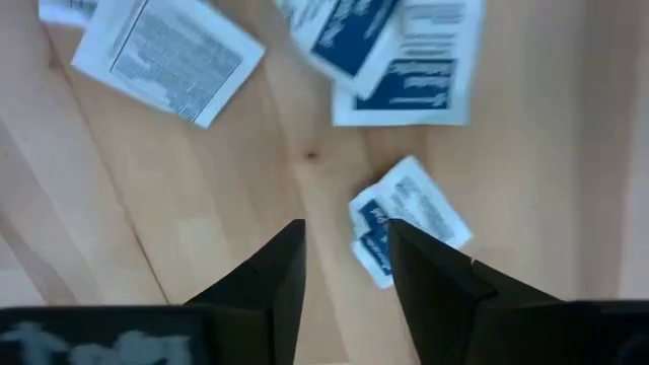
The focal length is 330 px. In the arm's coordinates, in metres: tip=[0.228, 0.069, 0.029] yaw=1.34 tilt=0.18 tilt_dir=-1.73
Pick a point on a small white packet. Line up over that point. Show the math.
Small white packet: at (407, 198)
Where the gripper would land: (363, 191)
Offset right in the picture ≈ 0.019 m
Offset up in the picture ≈ -0.002 m
Picture right, in the arm's axes = (cos(yaw), sin(yaw)) = (cos(1.34), sin(1.34)) = (0.229, 0.973)
Picture up, in the arm's axes = (-sin(yaw), cos(yaw)) = (-0.973, 0.229)
Move = offset right × picture right + offset up × picture up = 0.019 × (0.229, 0.973) + (-0.002) × (-0.973, 0.229) = (0.006, 0.018) m
Target = tip + move = (0.228, 0.069) + (0.006, 0.018) = (0.234, 0.087) m
Distance to move = √(0.006² + 0.018²) = 0.019 m
Lined up to begin with (within 0.02 m)? 0.019 < 0.02, so yes
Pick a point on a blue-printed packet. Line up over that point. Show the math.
Blue-printed packet: at (346, 34)
Where the gripper would land: (363, 191)
Offset right in the picture ≈ -0.009 m
Offset up in the picture ≈ 0.064 m
Picture right, in the arm's axes = (cos(yaw), sin(yaw)) = (cos(1.34), sin(1.34)) = (0.229, 0.973)
Picture up, in the arm's axes = (-sin(yaw), cos(yaw)) = (-0.973, 0.229)
Move = offset right × picture right + offset up × picture up = -0.009 × (0.229, 0.973) + 0.064 × (-0.973, 0.229) = (-0.064, 0.006) m
Target = tip + move = (0.228, 0.069) + (-0.064, 0.006) = (0.164, 0.075) m
Distance to move = √((-0.064)² + 0.006²) = 0.064 m
Lined up to begin with (within 0.02 m)? 0.064 ≥ 0.02, so no
